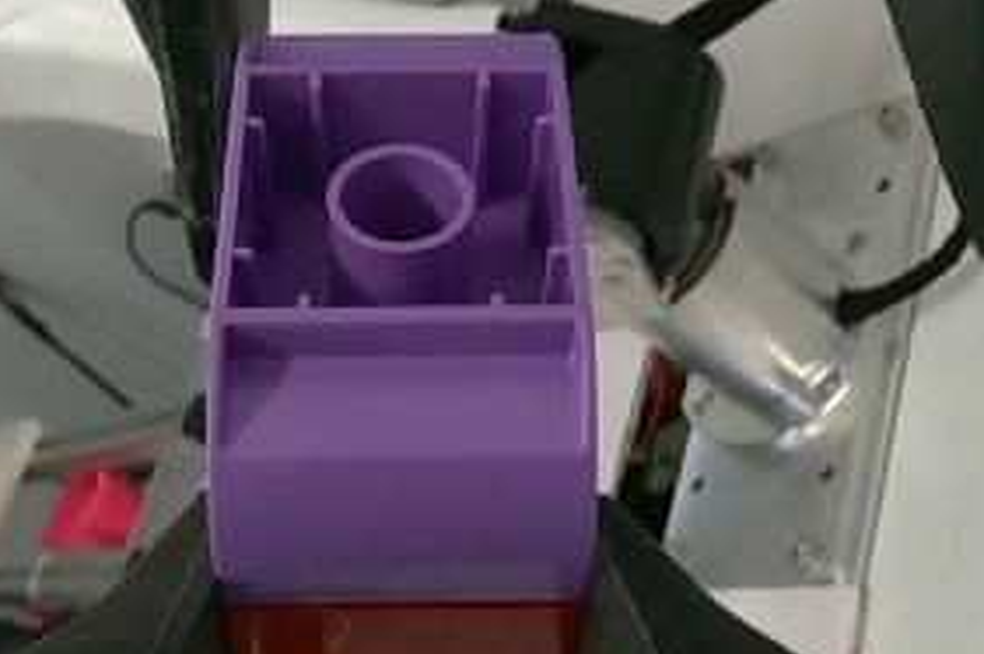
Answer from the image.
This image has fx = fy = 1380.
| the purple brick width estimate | 1.2 inches. |
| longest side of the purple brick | 2.1 inches. |
